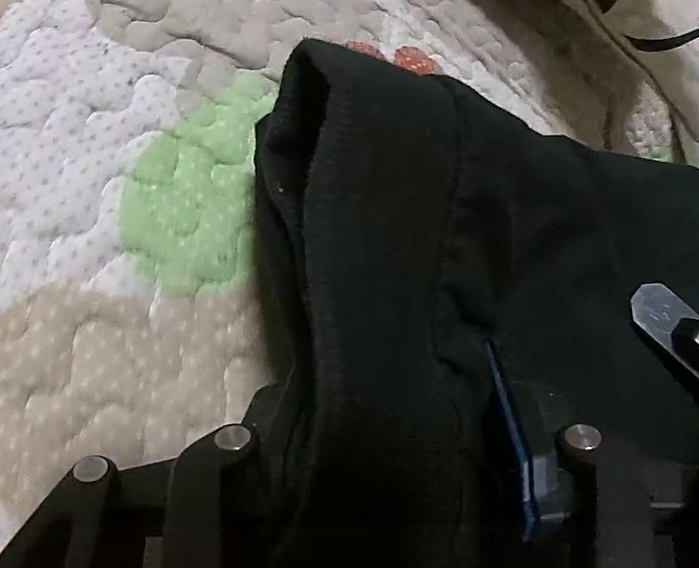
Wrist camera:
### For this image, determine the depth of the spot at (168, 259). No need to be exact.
I'd say 6 inches.

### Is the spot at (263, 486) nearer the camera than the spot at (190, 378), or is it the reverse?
the spot at (263, 486)

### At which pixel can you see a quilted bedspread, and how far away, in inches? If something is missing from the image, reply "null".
(77, 94), 5 inches

